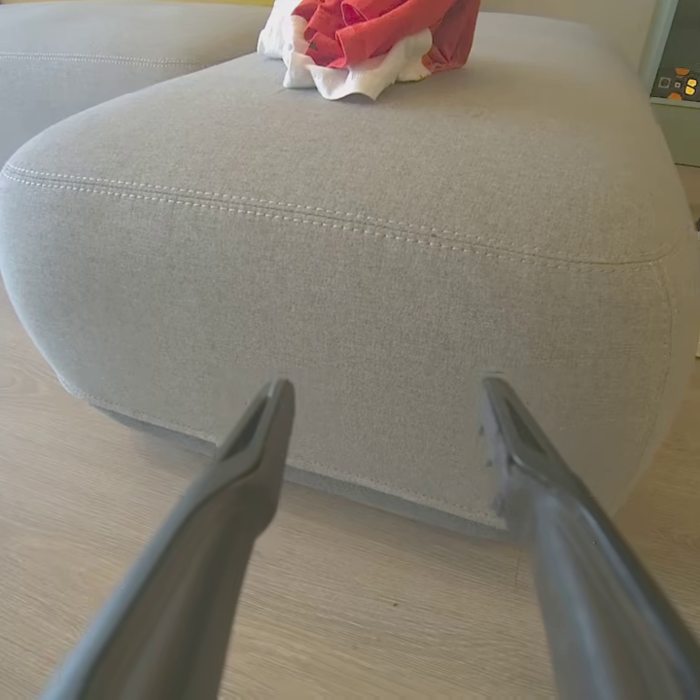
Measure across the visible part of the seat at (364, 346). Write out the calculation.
Actual size ≈ 34.8 cm
Opposite edges: (320, 97), (394, 510)
Size in pixels = √((394 − 320)² + (510 − 97)²) = 420 px
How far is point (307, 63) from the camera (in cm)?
38.0
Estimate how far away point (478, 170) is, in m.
0.297
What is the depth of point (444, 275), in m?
0.276
